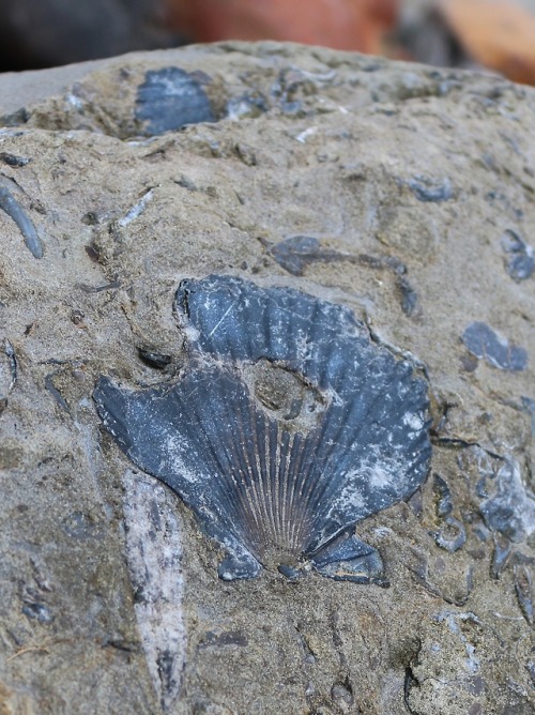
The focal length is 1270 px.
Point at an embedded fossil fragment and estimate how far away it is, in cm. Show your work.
Pixel: (277, 429)
Edge pixels: (174, 307), (380, 510)
Apparent span = √((380 - 174)² + (510 - 307)²) = 289 px
Physical span ≈ 6.0 cm
Distance from the camera = focal length · physical span / apparent span = 1270 · 6.0 / 289 = 26.4 cm
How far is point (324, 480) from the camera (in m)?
0.26
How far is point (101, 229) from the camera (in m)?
0.28
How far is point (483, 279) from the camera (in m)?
0.31
